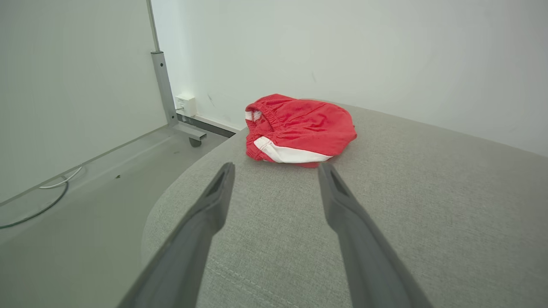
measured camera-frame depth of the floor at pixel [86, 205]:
64.0 centimeters
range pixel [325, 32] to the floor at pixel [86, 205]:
92.6 centimeters
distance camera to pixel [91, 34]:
59.0 centimeters
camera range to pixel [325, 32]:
60.5 centimeters
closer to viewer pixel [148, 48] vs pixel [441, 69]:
pixel [441, 69]
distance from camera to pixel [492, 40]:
45.3 centimeters
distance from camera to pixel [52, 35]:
51.6 centimeters
